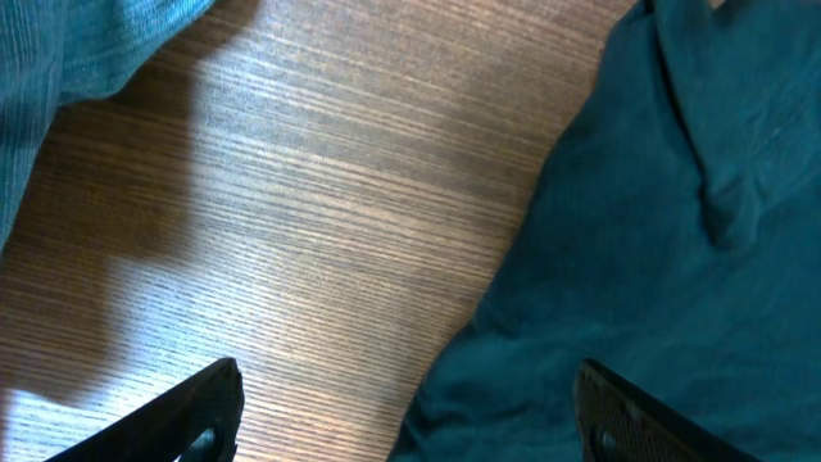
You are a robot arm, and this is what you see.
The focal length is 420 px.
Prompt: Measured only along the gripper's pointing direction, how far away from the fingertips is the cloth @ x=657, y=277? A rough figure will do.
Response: 0.07 metres

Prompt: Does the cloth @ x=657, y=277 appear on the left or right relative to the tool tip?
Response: right

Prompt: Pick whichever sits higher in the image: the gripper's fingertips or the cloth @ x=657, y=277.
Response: the cloth @ x=657, y=277

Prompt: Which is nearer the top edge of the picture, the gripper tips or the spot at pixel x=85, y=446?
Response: the gripper tips

